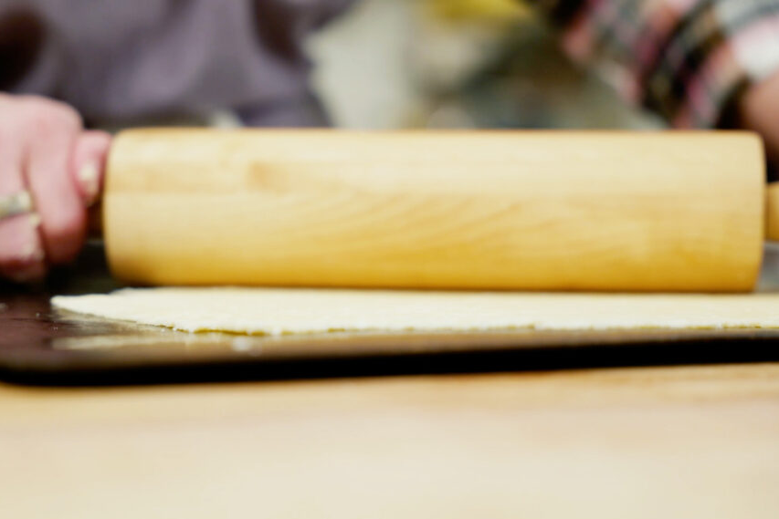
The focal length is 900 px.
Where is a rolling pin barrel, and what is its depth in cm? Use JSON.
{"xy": [436, 209], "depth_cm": 32.4}
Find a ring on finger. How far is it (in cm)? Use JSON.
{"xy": [4, 209], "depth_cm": 34.0}
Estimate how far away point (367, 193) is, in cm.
32.6
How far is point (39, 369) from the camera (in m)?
0.21
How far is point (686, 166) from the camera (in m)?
0.32
